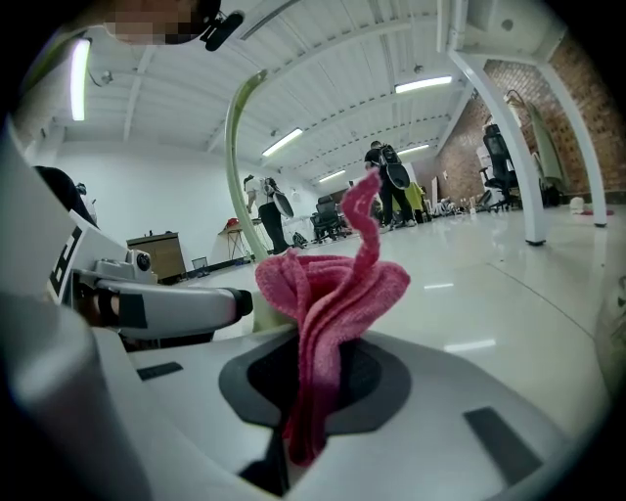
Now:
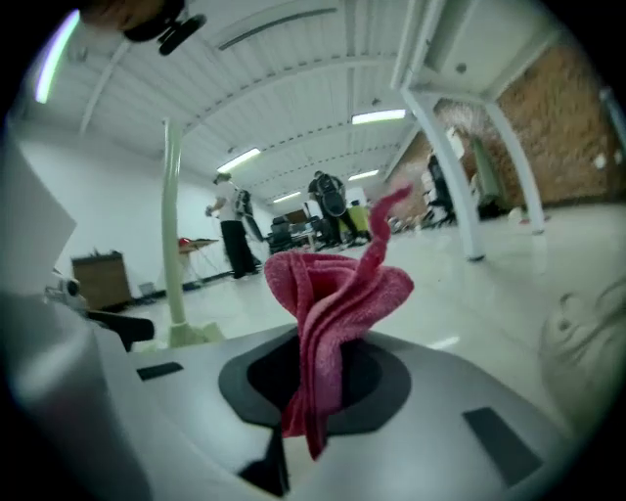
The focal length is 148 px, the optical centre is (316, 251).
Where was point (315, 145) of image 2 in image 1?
[358, 120]
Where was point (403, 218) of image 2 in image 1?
[457, 199]
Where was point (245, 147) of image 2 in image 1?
[288, 128]
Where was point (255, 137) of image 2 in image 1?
[296, 118]
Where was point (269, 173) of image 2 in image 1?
[313, 153]
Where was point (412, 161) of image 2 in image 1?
[465, 134]
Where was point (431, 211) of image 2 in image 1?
[488, 192]
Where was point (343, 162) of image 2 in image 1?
[391, 136]
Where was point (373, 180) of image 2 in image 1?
[424, 154]
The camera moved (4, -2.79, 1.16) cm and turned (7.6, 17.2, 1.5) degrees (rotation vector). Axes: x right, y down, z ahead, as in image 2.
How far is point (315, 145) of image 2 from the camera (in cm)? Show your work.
Same point in image 1: (358, 120)
Lens distortion: too large to triangulate
Depth ~ 352.7 cm
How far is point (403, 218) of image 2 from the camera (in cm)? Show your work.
Same point in image 1: (457, 199)
Lens distortion: too large to triangulate
Depth ~ 503.1 cm
